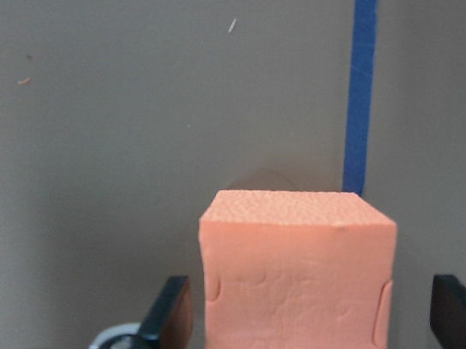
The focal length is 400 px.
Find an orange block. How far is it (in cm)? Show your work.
Location: (297, 262)
Edge pixels: (206, 293), (390, 293)
Span in the image = 390 - 206 = 184 px
True span ~ 5.4 cm
Depth = focal length * true span / span in the image = 400 * 5.4 / 184 = 11.7 cm
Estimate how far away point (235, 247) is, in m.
0.116
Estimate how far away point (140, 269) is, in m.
0.177
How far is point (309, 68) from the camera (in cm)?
16.6
